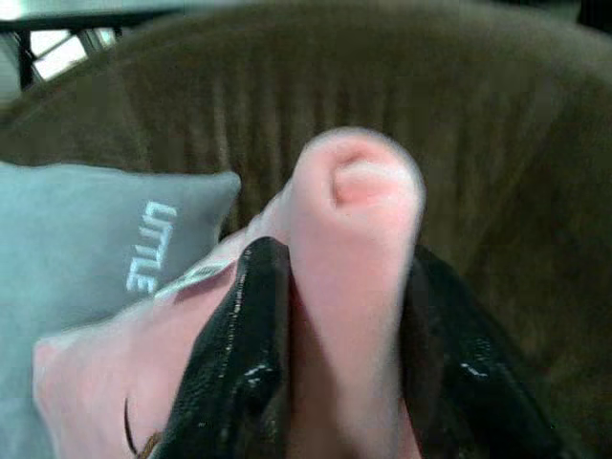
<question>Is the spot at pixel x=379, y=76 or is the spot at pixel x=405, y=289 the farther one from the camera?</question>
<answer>The spot at pixel x=379, y=76</answer>
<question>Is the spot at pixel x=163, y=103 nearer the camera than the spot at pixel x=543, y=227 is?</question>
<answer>No</answer>
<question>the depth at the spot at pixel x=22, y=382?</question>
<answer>27.0 centimeters</answer>
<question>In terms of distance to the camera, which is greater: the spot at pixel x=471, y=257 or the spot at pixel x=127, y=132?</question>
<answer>The spot at pixel x=127, y=132</answer>
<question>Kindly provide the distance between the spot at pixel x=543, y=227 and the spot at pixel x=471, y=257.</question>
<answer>6.9 centimeters</answer>
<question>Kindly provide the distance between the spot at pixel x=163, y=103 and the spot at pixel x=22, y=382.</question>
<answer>29.7 centimeters</answer>
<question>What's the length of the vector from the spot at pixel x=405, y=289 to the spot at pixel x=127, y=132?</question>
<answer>44.2 centimeters</answer>
